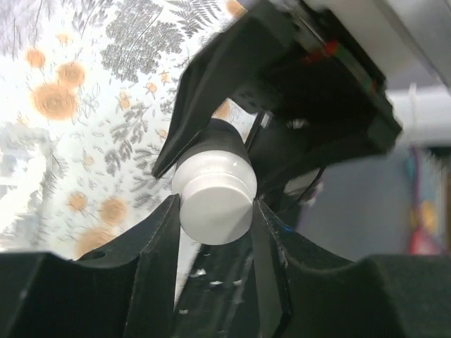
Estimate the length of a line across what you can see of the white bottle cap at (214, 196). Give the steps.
Real size ~ 5.1 cm
Endpoints: (214, 150), (214, 244)
Size in the image = 244 - 150 = 94 px
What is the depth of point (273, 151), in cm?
18.9
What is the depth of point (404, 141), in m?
0.33
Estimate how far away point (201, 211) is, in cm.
13.8
